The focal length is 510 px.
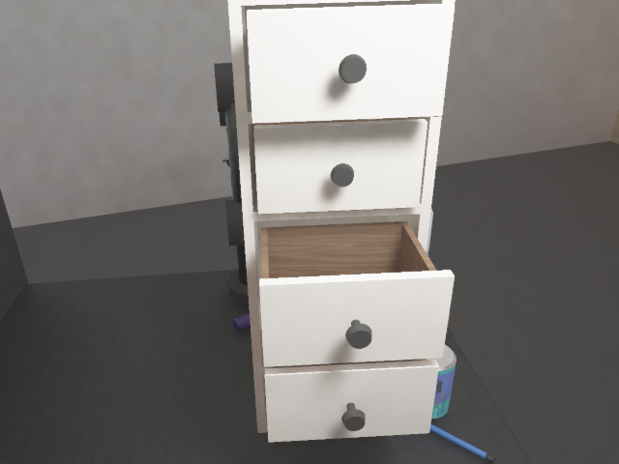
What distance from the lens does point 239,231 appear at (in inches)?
41.45

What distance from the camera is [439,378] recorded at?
2.622 feet

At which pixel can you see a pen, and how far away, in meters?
[462,444], 0.790 meters

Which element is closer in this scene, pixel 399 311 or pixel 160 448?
pixel 399 311

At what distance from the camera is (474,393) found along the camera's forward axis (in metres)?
0.896

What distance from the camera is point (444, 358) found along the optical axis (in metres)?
0.814

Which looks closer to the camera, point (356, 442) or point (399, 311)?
point (399, 311)

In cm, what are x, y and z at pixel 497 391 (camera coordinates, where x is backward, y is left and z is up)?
(-181.9, -66.0, -56.3)

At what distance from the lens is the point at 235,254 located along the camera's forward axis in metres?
2.698

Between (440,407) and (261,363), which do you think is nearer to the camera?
(261,363)

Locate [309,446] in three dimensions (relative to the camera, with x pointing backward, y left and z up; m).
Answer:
(-0.792, 0.001, -0.335)

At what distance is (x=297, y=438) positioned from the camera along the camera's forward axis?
2.057ft

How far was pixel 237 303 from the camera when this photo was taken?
3.732 feet

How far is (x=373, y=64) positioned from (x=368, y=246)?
264 mm

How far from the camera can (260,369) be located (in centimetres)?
75.5

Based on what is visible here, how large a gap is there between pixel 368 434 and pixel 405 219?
0.293 meters

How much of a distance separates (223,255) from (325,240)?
206.1 cm

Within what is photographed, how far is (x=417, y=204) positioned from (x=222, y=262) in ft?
6.814
